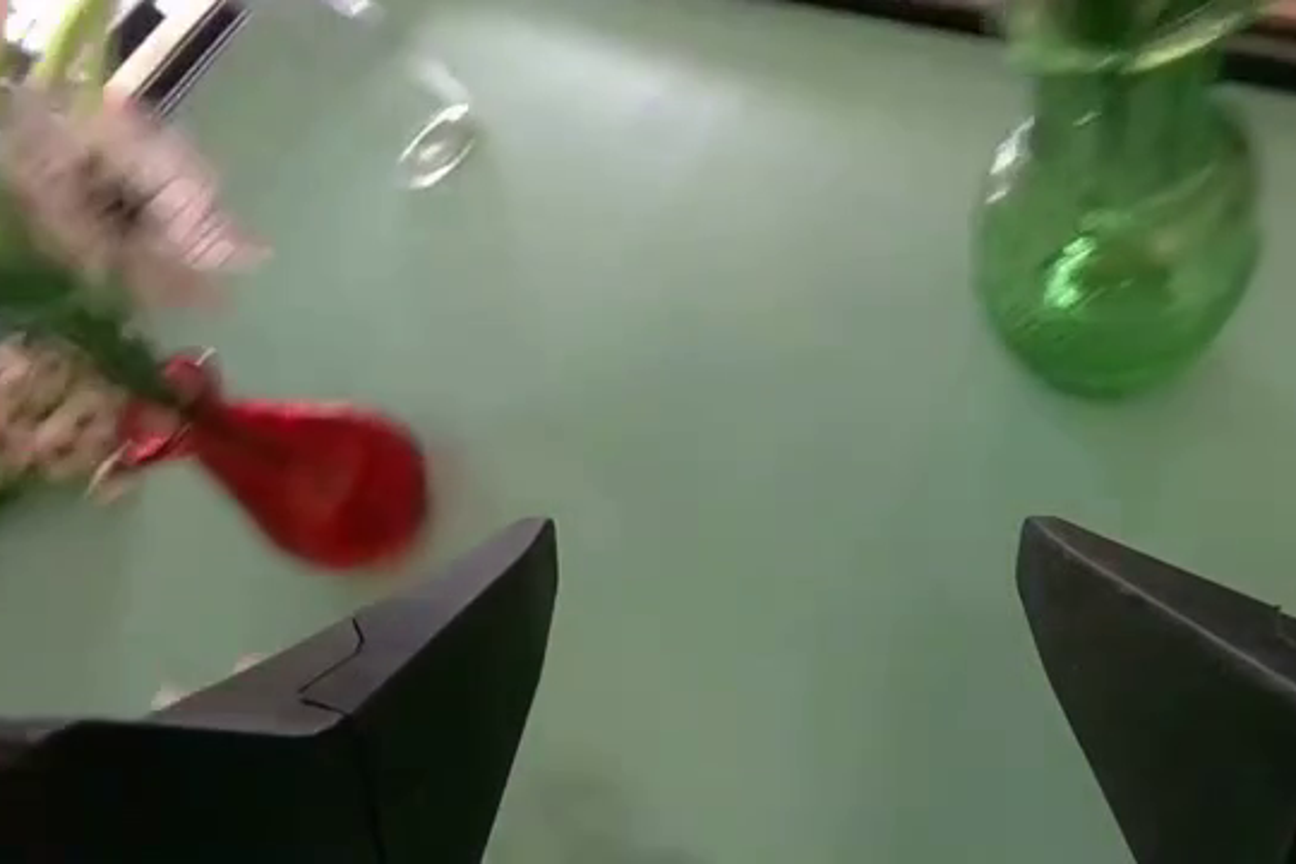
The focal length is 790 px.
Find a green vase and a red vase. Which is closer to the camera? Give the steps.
Green vase: pixel (1117, 236), depth ≈ 19.4 cm
Red vase: pixel (313, 459), depth ≈ 29.1 cm
Comparison: 19.4 < 29.1
Closer: green vase
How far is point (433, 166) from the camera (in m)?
0.436
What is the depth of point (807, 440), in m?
0.279
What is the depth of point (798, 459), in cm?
27.7
